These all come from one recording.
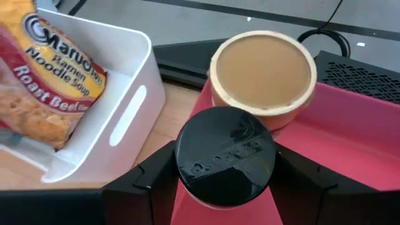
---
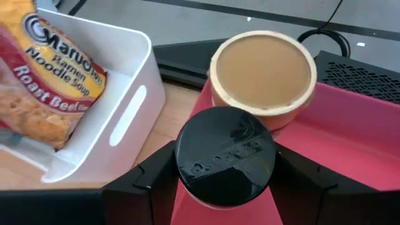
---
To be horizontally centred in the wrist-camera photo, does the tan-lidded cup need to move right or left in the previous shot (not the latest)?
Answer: left
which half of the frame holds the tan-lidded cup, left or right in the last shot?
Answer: right
